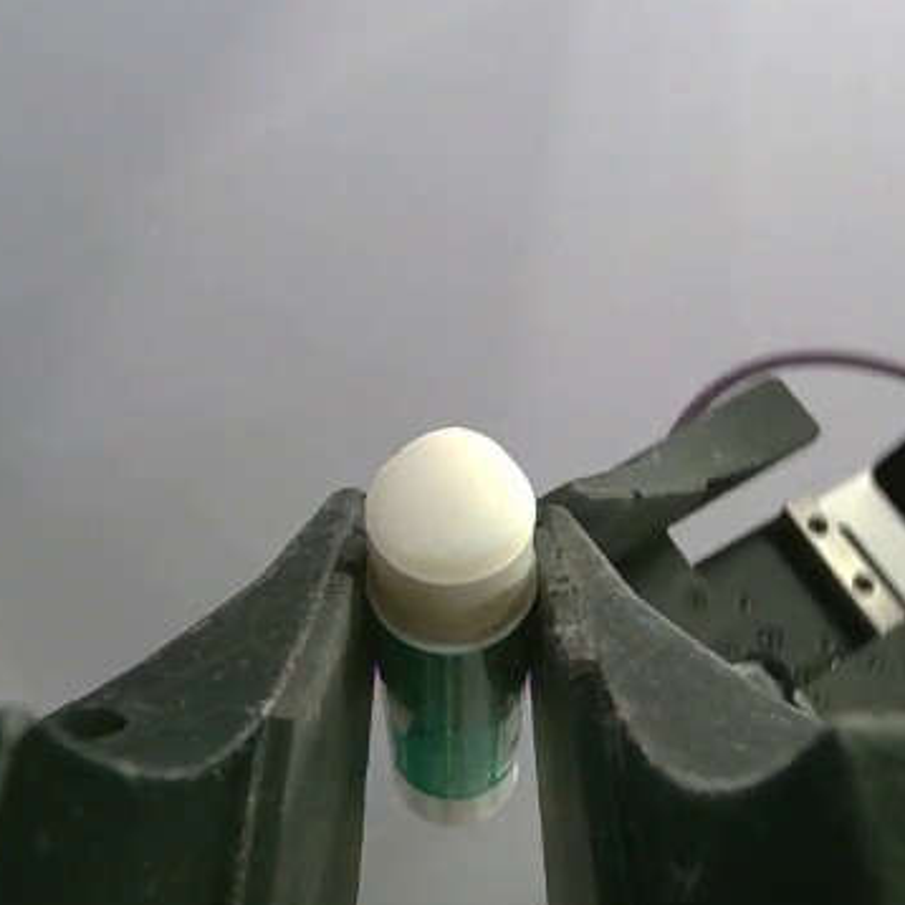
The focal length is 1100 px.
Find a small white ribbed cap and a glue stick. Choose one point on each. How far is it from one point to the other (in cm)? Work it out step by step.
Small white ribbed cap: pixel (446, 491), depth ≈ 11.4 cm
Glue stick: pixel (453, 580), depth ≈ 11.4 cm
Offset in the image plane ≈ 0.9 cm
Depth offset = 11.4 - 11.4 = 0.0 cm
Total distance = √(offset in the image plane² + depth offset²) = √(0.9² + 0.0²) = 0.9 cm
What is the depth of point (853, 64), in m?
0.752
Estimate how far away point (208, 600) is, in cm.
83.5
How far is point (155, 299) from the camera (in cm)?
82.6
